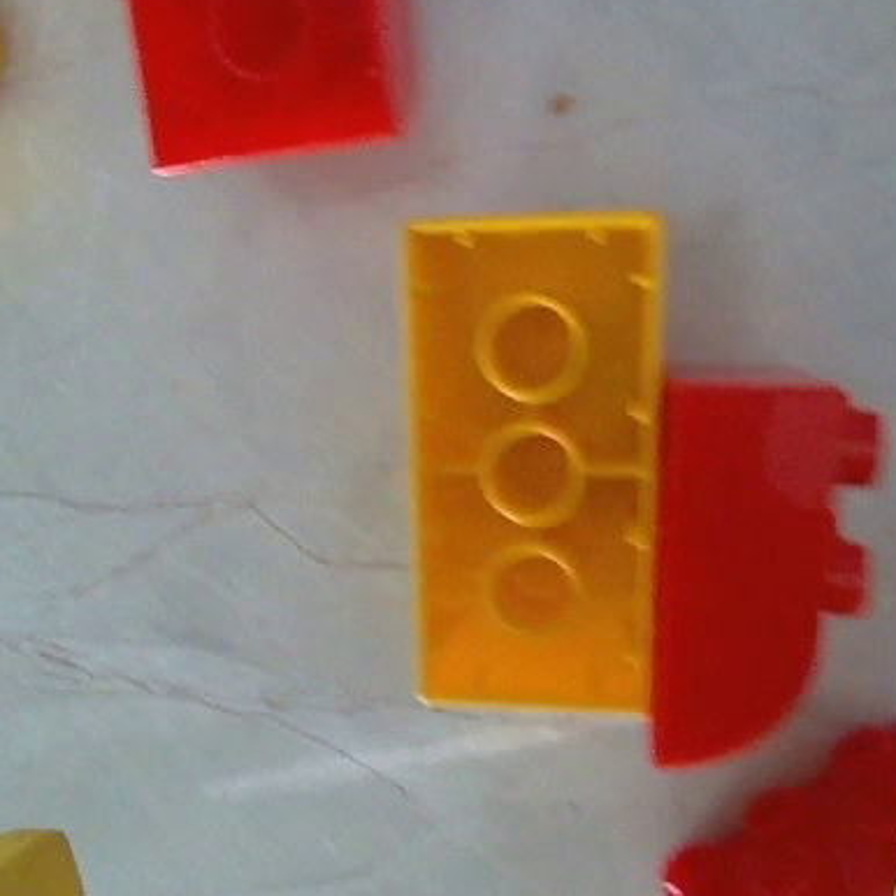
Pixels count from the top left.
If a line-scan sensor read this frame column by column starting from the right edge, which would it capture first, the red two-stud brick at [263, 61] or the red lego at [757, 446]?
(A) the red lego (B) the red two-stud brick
(A)
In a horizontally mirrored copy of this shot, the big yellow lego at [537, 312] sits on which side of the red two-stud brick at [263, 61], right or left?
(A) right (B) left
(B)
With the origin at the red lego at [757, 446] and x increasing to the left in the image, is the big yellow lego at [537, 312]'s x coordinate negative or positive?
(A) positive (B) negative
(A)
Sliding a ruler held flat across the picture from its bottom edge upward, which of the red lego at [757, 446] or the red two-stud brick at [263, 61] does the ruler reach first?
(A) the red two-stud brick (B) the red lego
(B)
